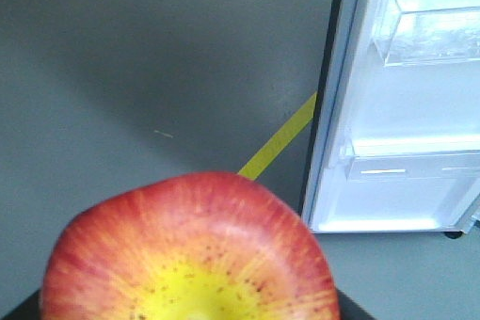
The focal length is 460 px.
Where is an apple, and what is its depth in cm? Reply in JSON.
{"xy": [190, 318], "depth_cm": 9.4}
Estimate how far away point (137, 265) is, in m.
0.096
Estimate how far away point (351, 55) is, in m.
0.664
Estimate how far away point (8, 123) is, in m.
1.597
